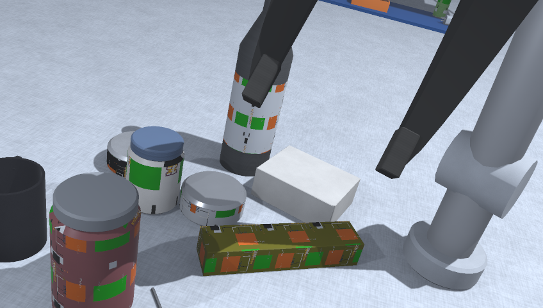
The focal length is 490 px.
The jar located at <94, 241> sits 39.4cm from the camera.
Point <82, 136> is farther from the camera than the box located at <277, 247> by 18.1cm.
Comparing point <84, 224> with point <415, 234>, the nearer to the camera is point <84, 224>.
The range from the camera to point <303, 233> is 58.3cm.
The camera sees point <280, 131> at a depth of 88.1cm.
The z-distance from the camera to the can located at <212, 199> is 60.5cm.
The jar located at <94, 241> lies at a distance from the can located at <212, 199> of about 22.3cm.
